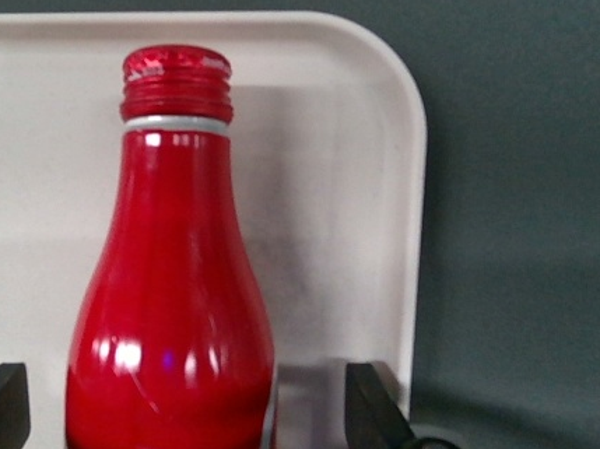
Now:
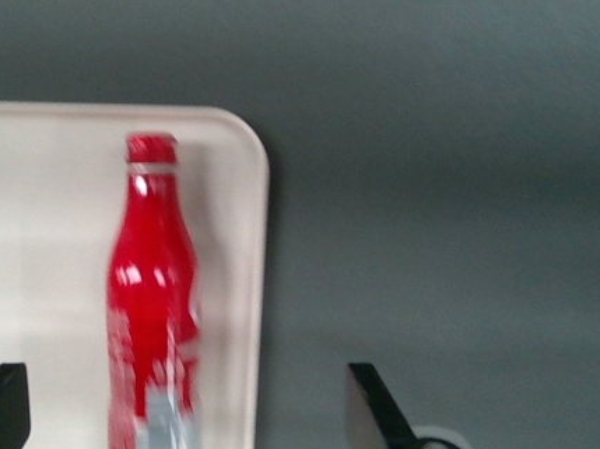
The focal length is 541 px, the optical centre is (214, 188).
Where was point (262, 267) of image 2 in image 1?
[407, 347]
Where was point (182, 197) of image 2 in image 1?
[241, 192]
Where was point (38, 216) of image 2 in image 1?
out of view
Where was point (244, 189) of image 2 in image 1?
[370, 180]
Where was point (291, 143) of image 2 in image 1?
[472, 87]
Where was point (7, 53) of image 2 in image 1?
out of view
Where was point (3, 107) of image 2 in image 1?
out of view
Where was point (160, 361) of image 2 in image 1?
out of view
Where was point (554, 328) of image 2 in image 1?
out of view
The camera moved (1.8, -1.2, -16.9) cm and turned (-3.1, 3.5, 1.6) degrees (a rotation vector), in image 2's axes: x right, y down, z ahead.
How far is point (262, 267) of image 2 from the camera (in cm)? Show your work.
Same point in image 1: (407, 347)
Lens distortion: small
Corrected for the turn = (407, 347) rotated by (3.1, -3.5, -1.6) degrees = (372, 308)
Disparity in x = 372 − 262 = 110 px
Pixels from centre = 372 − 214 = 158 px
Depth = (focal length × move right − pixels from centre × move ahead) / disparity = (541 × 1.8 − 158 × (-16.9)) / 110 = (973.8 − (-2670.2)) / 110 = 3644 / 110 = 33.1 cm
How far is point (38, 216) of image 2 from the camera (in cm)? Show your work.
Same point in image 1: out of view, so can't triangulate
Estimated depth ≈ 34.5 cm
